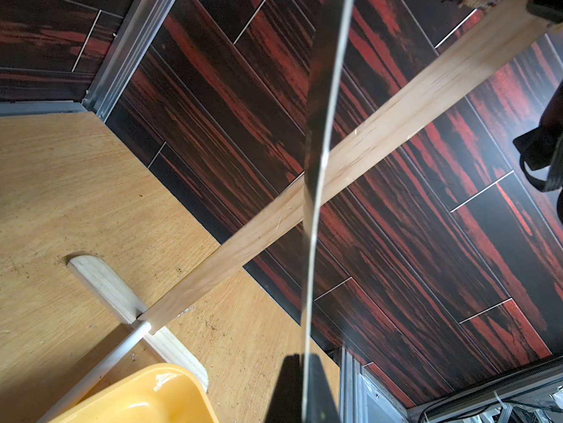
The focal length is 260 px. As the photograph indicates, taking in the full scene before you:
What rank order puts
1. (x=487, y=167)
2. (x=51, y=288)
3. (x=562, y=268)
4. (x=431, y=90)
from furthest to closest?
(x=562, y=268) → (x=487, y=167) → (x=51, y=288) → (x=431, y=90)

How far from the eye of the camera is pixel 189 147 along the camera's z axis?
0.521 meters

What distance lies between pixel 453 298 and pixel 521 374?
0.244 meters

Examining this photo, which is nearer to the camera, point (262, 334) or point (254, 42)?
point (254, 42)

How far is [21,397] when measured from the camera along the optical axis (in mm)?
235

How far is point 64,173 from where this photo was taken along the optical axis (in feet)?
1.253

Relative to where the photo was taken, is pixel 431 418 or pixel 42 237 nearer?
pixel 42 237

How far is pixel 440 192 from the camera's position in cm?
43.8

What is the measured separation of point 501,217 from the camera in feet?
1.412

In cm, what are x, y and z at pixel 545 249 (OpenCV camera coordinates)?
(47.0, 6.4, 43.4)

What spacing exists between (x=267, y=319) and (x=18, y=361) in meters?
0.337

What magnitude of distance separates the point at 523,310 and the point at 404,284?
0.771 ft

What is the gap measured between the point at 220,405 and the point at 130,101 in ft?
1.669

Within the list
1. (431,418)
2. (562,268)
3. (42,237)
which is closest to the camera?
(42,237)

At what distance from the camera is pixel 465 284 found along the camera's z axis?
1.614ft

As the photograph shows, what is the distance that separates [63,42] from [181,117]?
6.83 inches

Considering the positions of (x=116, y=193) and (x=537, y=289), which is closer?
(x=116, y=193)

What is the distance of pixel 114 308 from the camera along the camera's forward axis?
31.7 cm

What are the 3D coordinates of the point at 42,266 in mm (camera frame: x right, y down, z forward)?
(-262, 57, 302)

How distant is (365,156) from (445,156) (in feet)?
1.060

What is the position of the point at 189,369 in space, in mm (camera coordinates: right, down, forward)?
(-116, 189, 334)

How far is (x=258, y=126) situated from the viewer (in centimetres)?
47.4

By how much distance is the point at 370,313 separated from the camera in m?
0.566
